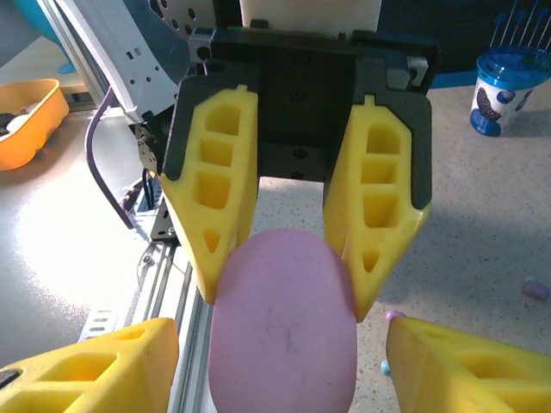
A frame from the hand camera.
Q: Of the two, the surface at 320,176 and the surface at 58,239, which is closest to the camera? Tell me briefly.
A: Closer: the surface at 320,176
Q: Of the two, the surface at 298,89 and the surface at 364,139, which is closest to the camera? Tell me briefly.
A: Closer: the surface at 364,139
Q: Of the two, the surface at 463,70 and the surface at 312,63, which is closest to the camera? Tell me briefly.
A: Closer: the surface at 312,63
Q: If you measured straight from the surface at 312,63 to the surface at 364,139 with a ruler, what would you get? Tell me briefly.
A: Somewhere around 1.5 inches.
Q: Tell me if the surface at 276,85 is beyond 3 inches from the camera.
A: Yes.
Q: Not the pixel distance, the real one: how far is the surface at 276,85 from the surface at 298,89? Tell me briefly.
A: Straight line: 0.3 inches.
